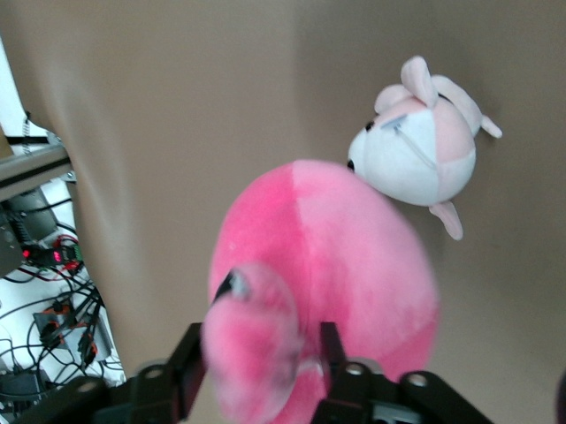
- Find the displacement vector from the gripper fingertips to the pink toy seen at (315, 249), in cm, with components along the camera axes, x right, y down, z forward.
= (2.6, -4.1, 1.1)
- what's the x/y/z offset of the small pink-and-white puppy plush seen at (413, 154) from the fingertips in cm? camera axes: x right, y down, z forward
= (11.9, -11.0, 12.5)
